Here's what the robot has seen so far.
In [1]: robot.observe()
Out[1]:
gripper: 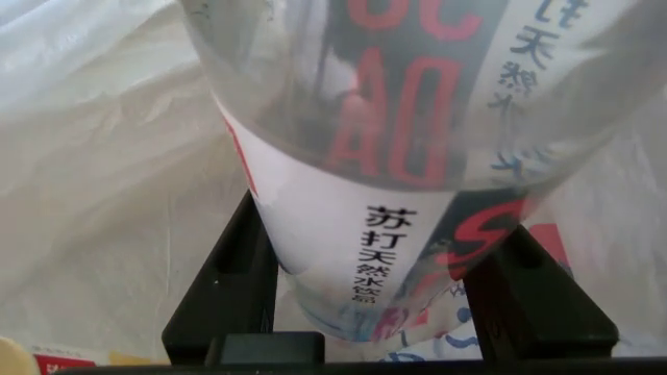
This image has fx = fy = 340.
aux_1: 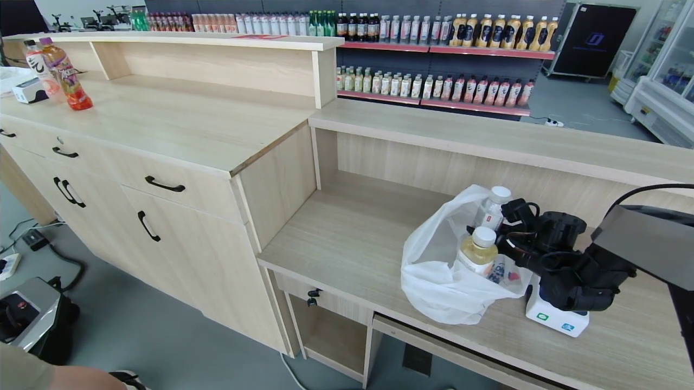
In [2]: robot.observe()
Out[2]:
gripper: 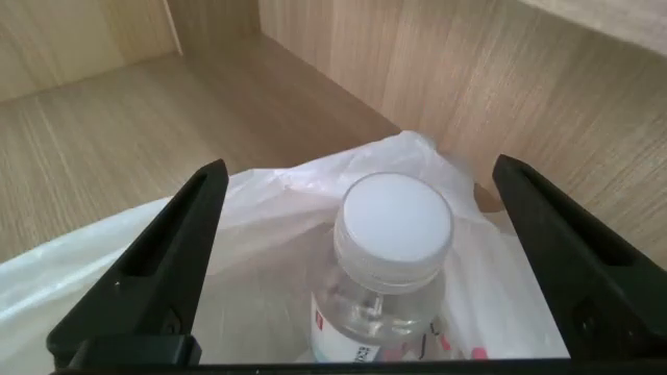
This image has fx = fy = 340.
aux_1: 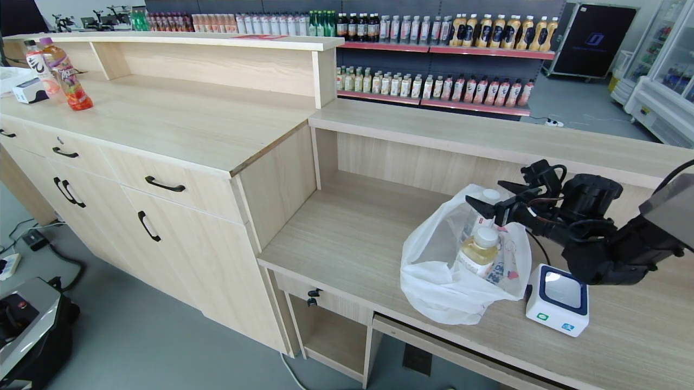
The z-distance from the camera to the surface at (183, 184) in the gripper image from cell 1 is 7.6 inches.
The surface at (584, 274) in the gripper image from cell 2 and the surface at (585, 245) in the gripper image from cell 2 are 0.3 inches apart.
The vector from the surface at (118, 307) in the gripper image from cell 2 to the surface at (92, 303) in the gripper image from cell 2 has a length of 0.2 inches.
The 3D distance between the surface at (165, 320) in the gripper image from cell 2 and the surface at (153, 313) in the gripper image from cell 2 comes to 0.2 inches.
